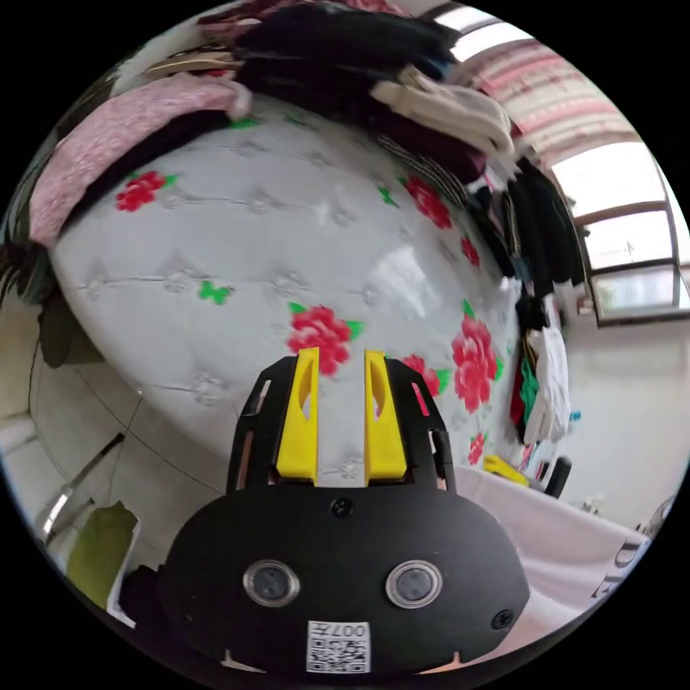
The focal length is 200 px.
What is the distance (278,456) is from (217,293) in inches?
7.63

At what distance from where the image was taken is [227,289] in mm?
189

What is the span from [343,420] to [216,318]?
185 millimetres

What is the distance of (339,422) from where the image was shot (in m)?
0.234

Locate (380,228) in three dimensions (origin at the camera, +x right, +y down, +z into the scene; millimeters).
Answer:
(51, -199, 292)

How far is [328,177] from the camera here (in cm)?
25.6

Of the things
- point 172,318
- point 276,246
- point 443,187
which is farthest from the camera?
point 443,187

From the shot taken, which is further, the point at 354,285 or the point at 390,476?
the point at 354,285

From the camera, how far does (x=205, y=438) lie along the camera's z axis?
0.552 ft

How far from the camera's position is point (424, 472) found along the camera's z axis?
0.060 m

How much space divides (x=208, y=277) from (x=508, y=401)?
71.7cm

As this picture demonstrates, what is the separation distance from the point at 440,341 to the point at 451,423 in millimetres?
153

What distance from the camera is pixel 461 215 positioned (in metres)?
0.433

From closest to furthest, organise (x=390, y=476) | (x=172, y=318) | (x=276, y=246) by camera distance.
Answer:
(x=390, y=476) < (x=172, y=318) < (x=276, y=246)

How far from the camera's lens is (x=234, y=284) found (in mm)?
193

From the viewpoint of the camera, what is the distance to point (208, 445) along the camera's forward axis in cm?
16.9

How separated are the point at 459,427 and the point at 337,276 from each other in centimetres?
35.0

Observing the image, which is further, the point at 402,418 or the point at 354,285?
the point at 354,285

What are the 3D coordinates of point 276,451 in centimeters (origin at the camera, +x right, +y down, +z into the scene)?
(-2.6, 3.6, 6.5)

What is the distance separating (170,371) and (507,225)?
697 mm

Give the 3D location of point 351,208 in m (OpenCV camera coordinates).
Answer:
(0.003, -0.223, 0.270)

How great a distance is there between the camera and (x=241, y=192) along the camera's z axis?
0.643ft
